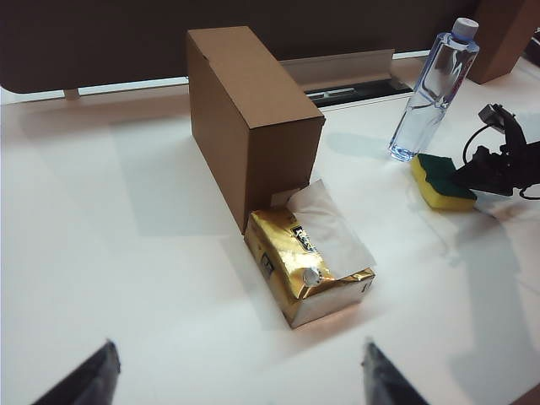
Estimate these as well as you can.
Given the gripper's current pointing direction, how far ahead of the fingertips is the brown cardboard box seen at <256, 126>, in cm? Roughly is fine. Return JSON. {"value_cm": 32}
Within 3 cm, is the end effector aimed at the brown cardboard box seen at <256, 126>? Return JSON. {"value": false}
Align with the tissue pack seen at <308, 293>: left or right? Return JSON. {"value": "right"}
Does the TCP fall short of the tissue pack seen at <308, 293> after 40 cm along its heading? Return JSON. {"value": false}
